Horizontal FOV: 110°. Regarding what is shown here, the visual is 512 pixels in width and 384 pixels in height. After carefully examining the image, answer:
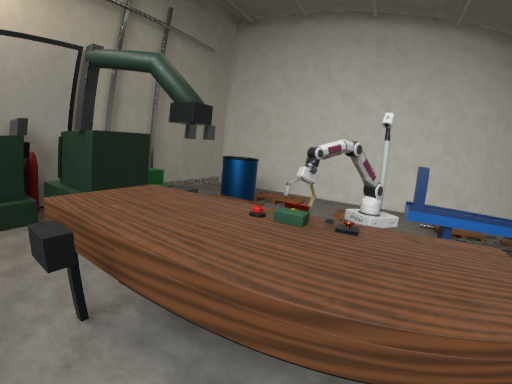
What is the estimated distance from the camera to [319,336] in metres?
0.593

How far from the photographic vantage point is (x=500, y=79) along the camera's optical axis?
4.823 meters

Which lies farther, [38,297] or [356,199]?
[356,199]

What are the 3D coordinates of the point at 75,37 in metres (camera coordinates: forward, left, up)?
(3.611, 3.411, 2.919)

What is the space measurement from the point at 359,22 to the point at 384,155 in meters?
7.079

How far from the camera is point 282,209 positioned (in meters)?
1.406

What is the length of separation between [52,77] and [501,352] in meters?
5.709

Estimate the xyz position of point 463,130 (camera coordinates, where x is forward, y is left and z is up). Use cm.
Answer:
(563.3, -571.7, 169.4)

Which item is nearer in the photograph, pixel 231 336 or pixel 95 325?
pixel 231 336

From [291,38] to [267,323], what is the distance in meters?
8.731

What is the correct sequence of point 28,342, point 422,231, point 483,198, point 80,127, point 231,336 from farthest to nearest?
point 483,198 → point 422,231 → point 80,127 → point 28,342 → point 231,336

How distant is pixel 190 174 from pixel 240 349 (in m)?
6.572

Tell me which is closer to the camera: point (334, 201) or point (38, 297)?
point (38, 297)

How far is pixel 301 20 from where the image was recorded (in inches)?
286.78

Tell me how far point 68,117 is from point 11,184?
1772 millimetres

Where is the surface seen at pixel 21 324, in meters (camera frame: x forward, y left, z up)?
(1.169, 1.630, -0.921)

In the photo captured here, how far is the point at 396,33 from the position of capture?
6.080 m

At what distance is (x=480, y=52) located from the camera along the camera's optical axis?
498.0 cm

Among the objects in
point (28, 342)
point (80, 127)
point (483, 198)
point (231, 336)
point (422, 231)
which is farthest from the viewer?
point (483, 198)

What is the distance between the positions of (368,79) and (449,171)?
346.4cm

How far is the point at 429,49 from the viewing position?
5724mm

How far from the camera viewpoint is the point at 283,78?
7810mm

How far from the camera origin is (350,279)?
76.5 cm
